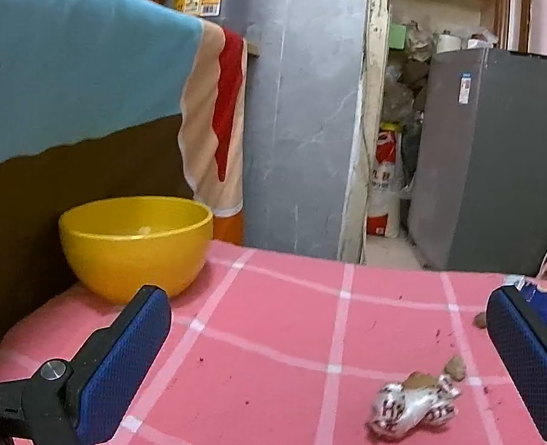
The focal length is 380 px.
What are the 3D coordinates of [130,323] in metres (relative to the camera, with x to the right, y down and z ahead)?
(-0.038, 0.027, 0.093)

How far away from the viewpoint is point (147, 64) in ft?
0.986

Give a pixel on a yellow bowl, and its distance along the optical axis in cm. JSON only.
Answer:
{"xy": [136, 243], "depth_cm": 24.8}

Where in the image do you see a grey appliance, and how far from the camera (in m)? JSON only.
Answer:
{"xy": [500, 160], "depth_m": 1.005}

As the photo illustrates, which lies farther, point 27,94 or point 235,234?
point 235,234

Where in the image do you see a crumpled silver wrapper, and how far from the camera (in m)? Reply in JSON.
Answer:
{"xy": [412, 406], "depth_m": 0.186}

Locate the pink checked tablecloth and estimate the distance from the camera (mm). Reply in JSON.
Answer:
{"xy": [260, 381], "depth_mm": 236}

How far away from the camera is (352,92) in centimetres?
67.8

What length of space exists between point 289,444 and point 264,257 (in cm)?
22.6

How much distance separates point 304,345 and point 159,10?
301 millimetres

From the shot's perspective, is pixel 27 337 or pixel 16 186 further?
pixel 27 337

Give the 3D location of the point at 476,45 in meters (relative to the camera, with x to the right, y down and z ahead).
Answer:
(1.019, -0.892, 1.553)

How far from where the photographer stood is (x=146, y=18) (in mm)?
260

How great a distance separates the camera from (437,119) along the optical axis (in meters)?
1.266

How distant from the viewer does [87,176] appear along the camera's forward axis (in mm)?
294

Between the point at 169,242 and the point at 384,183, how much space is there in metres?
1.468

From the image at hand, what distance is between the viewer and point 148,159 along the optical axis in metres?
0.393

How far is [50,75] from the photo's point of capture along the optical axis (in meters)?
0.185

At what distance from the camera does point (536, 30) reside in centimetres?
128.4

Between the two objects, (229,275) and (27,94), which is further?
(229,275)

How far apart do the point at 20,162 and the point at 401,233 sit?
1.660 meters
